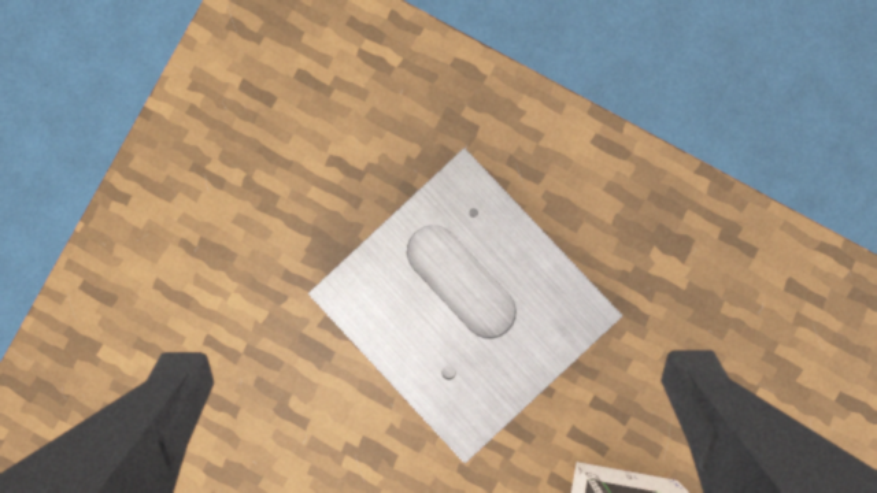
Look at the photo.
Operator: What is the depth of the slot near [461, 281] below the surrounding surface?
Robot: About 0.4 inches.
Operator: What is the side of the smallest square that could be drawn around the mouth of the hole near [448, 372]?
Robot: About 0.4 inches.
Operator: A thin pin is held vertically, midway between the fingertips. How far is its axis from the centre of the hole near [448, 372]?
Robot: About 2.5 inches.
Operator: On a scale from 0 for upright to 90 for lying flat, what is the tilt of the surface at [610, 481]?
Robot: About 0°.
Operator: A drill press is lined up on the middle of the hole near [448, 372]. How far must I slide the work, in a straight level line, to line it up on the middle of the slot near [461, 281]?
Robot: About 2.8 inches.
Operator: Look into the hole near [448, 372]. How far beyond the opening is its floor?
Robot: About 0.3 inches.
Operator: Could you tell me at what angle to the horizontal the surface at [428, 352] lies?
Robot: About 0°.
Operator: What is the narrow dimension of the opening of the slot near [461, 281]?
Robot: About 1.6 inches.
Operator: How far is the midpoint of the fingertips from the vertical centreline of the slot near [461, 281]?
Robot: About 0.5 inches.
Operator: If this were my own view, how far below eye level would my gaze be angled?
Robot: About 88°.
